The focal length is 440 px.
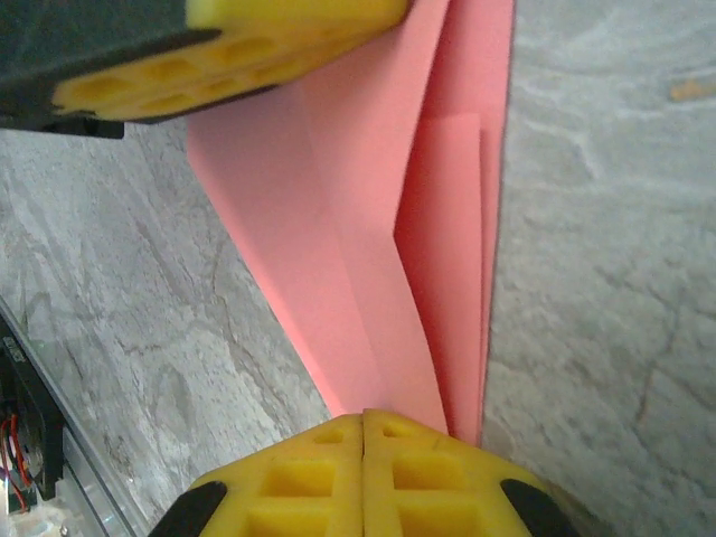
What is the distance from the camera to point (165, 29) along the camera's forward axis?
5.6 centimetres

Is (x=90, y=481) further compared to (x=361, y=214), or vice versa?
(x=90, y=481)

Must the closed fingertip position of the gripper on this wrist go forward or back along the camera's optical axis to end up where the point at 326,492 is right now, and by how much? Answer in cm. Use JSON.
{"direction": "back", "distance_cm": 2.2}

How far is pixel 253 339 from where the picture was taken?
124 millimetres

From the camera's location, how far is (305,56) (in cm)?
8.2

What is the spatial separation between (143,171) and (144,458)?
12.3 cm

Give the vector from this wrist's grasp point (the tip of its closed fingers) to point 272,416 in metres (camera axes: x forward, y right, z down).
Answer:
(0.029, -0.025, 0.006)

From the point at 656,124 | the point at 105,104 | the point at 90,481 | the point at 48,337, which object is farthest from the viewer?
the point at 48,337

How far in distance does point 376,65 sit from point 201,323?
0.099 m

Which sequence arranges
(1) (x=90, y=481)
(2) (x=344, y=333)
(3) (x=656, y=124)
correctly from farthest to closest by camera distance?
(1) (x=90, y=481)
(2) (x=344, y=333)
(3) (x=656, y=124)

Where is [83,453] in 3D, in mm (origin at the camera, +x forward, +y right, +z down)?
(255, -163, 109)

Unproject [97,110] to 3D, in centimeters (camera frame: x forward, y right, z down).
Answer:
(8.2, -4.9, -3.0)

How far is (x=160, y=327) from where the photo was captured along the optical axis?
165mm

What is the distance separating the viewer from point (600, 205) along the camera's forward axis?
0.205ft

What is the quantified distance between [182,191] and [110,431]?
0.478 feet

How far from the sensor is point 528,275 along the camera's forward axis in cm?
7.1

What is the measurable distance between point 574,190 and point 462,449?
45 mm

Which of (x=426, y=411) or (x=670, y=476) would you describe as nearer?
(x=670, y=476)

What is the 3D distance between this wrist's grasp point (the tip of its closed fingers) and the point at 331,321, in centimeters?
2.6

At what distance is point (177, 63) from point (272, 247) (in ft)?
0.177

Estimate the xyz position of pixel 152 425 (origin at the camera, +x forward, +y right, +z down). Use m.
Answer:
(0.179, -0.085, 0.065)

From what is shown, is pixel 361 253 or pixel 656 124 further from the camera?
pixel 361 253

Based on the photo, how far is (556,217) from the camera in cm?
6.7

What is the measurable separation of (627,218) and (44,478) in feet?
1.197

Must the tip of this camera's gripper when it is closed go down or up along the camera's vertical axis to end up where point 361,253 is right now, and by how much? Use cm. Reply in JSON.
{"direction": "up", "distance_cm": 3.9}

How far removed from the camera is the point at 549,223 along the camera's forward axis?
68mm

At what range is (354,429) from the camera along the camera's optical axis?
0.082 meters
